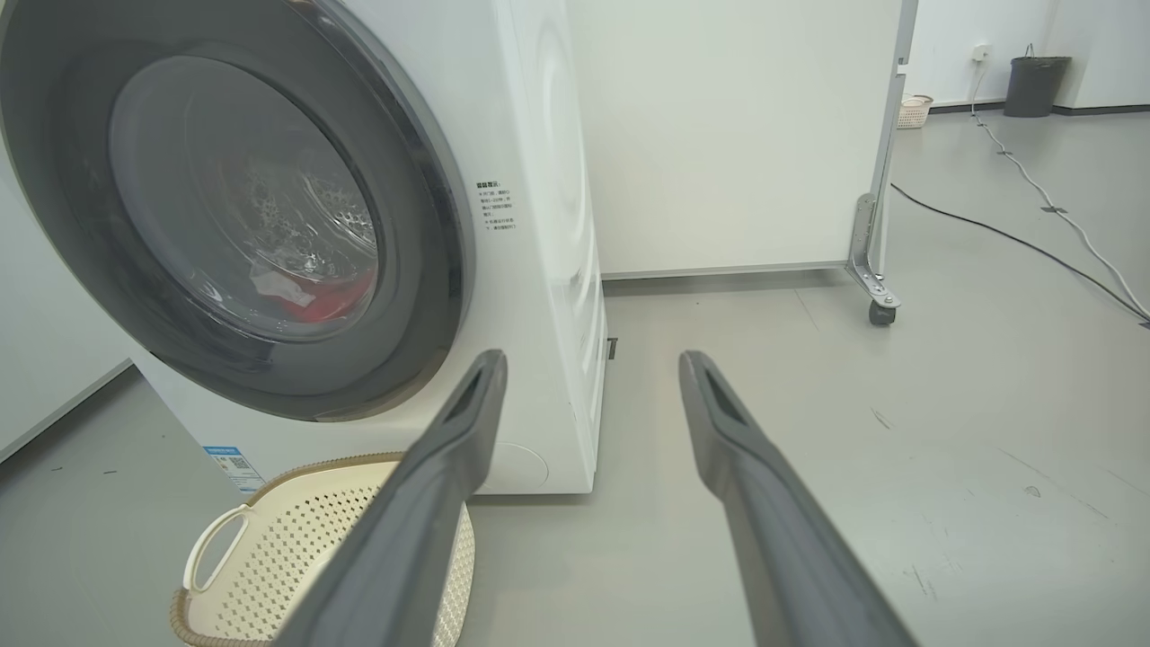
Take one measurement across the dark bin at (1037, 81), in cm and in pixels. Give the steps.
Physical size ≈ 27.8 cm
Edges: (1032, 116), (1041, 57)
Size in pixels = √((1041 − 1032)² + (116 − 57)²) = 60 px
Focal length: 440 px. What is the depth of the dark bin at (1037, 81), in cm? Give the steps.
Depth = focal length × physical size ÷ size in pixels = 440 × 27.8 ÷ 60 = 203.9 cm
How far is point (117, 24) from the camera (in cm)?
33.9
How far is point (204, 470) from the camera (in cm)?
85.1
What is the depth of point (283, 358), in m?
0.532
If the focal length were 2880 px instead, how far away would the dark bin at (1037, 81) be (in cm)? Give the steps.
Depth = focal length × physical size ÷ size in pixels = 2880 × 27.8 ÷ 60 = 1334.4 cm
